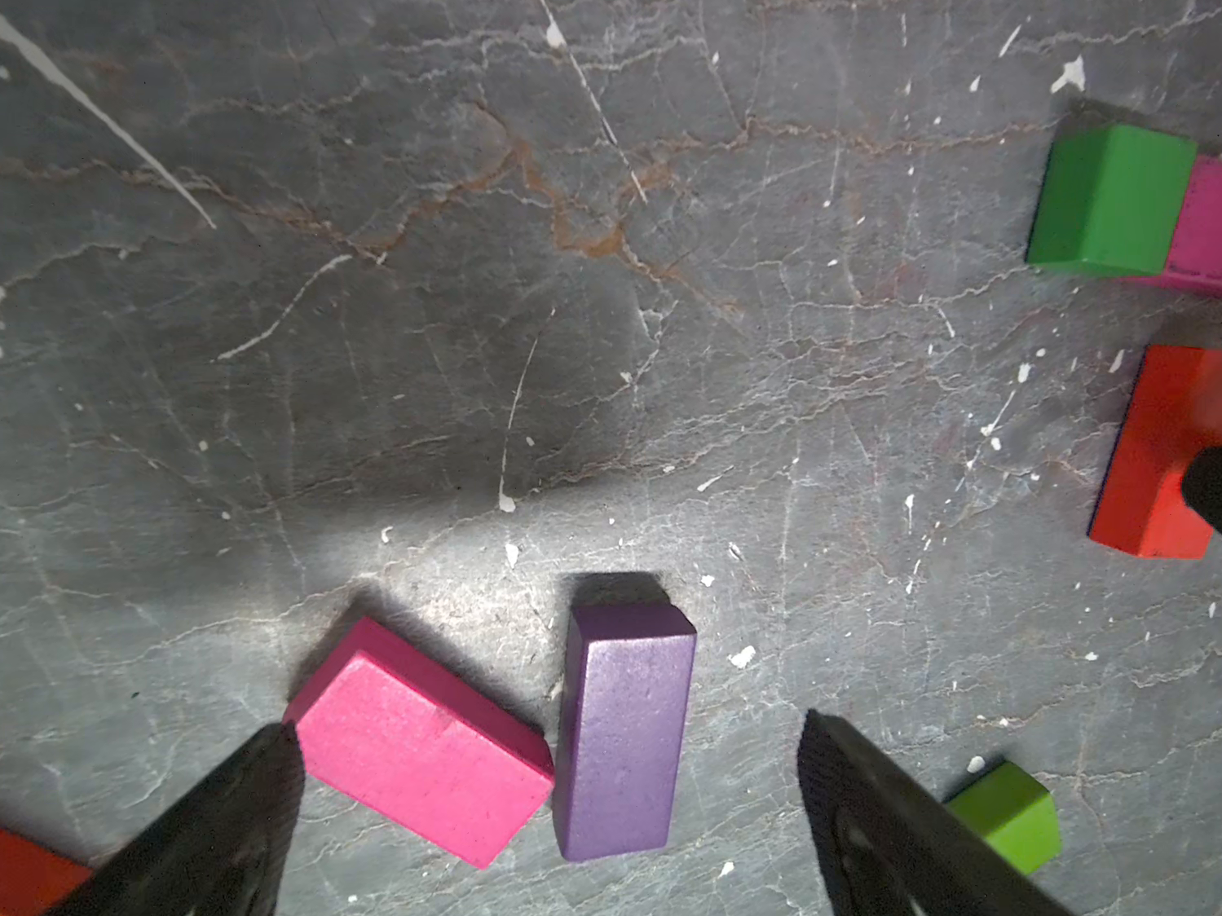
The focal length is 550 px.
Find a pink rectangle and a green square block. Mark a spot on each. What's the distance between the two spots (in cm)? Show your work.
Pink rectangle: pixel (404, 737), depth ≈ 12.1 cm
Green square block: pixel (1117, 179), depth ≈ 13.1 cm
Gap across the image ≈ 20.7 cm
Depth gap = 13.1 - 12.1 = 1.0 cm
Straight-line distance = sqrt(gap across the image^2 + depth gap^2) = sqrt(20.7^2 + 1.0^2) = 20.7 cm
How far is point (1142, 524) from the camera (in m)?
0.166
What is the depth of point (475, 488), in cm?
12.7
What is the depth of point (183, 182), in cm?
10.1
